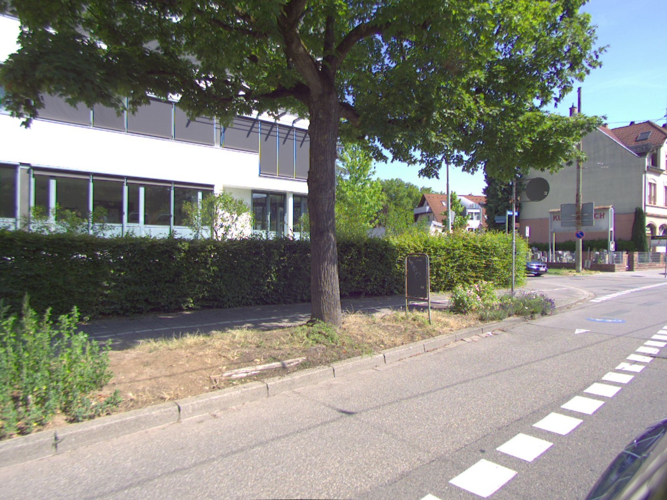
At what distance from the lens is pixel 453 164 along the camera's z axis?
11221 millimetres

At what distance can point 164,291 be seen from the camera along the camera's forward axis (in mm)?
8318

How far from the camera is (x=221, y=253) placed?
29.7ft

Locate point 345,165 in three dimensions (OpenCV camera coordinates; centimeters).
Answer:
(74, -516, 2623)

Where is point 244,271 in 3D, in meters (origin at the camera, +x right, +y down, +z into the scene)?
(-2.06, 0.48, 9.42)

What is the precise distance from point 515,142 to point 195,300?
25.2 ft

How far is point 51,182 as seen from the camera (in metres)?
16.6

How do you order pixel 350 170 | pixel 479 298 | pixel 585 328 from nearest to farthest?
pixel 585 328 → pixel 479 298 → pixel 350 170

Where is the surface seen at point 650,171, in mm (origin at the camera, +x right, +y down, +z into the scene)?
(30395, -7259, 42225)

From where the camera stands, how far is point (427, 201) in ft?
257

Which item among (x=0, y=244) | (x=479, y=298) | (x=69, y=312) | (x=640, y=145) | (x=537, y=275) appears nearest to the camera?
(x=0, y=244)

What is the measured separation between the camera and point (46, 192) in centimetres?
1752

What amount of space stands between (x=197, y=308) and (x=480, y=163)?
790 cm

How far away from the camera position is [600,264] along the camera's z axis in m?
31.4

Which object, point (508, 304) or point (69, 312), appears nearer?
point (69, 312)

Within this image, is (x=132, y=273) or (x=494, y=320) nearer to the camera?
(x=132, y=273)

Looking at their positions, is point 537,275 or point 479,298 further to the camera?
point 537,275

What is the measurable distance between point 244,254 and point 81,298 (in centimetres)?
338

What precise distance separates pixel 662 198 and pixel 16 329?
176ft

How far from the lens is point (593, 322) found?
29.9 ft

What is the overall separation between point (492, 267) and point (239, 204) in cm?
963

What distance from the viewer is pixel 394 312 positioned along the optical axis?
368 inches

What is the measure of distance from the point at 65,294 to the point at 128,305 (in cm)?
135
